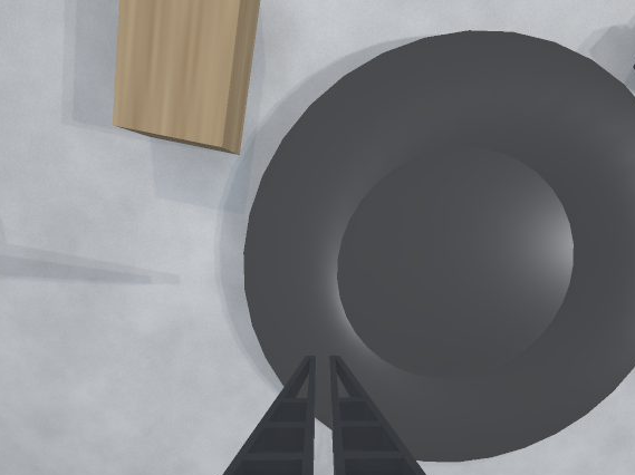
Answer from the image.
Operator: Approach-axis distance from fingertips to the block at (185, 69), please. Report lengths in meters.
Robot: 0.043m
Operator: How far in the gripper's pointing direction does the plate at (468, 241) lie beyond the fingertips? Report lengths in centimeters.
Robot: 6.8cm
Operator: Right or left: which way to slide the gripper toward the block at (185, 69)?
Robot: left
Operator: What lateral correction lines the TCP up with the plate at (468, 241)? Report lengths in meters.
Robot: 0.075m to the right
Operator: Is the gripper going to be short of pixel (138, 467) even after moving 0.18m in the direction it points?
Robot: nope
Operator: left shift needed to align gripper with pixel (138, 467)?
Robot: yep
